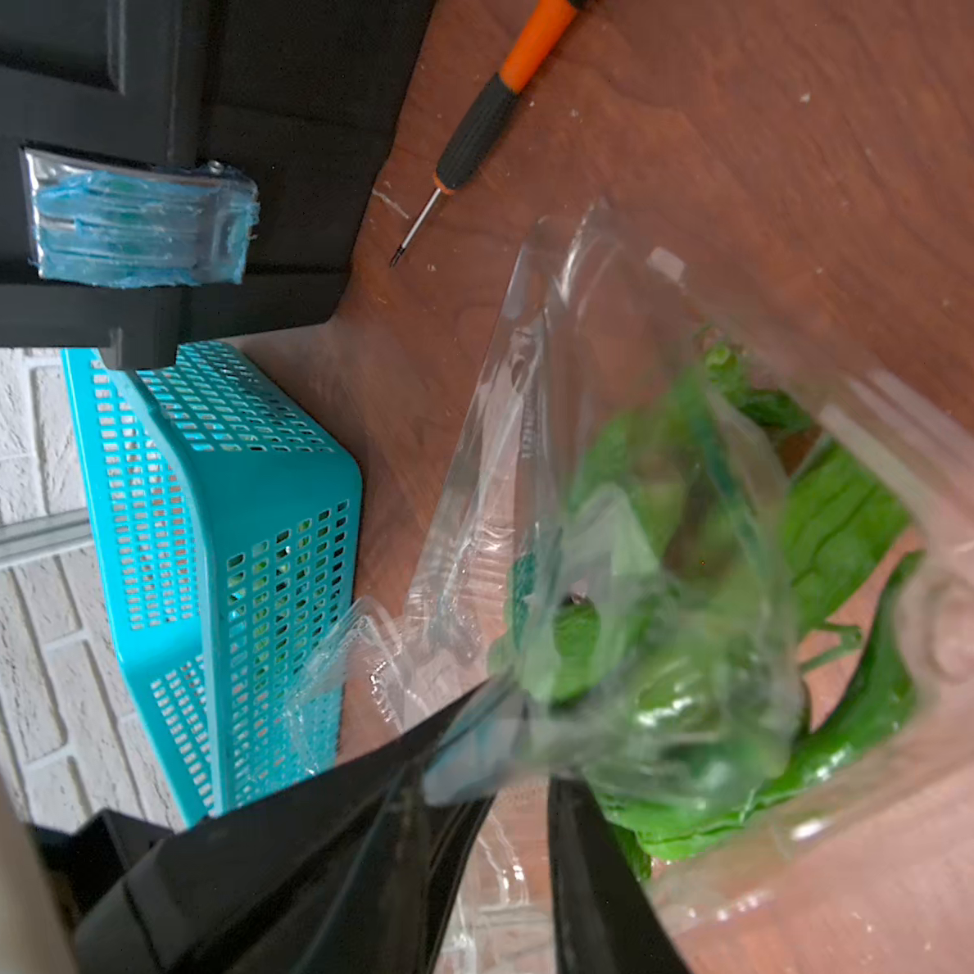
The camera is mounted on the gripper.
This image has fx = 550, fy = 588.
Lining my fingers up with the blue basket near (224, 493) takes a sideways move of 13cm left.
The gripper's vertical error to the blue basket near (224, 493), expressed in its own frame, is 3cm down.
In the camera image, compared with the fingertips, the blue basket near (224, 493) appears higher.
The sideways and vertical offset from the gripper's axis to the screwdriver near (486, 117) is 1cm left and 11cm up.
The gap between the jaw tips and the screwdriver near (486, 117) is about 20cm.
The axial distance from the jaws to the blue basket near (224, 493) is 16cm.
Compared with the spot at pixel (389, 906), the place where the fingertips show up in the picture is higher.
